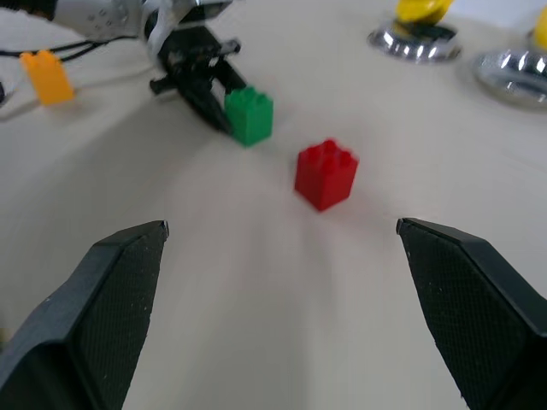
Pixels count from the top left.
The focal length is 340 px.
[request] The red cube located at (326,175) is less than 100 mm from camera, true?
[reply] No.
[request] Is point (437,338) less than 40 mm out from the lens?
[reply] No.
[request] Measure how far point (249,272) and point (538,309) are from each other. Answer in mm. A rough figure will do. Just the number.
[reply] 168
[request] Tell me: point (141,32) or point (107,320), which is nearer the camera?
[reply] point (107,320)
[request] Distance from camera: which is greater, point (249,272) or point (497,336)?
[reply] point (249,272)
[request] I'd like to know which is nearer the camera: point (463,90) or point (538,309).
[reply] point (538,309)
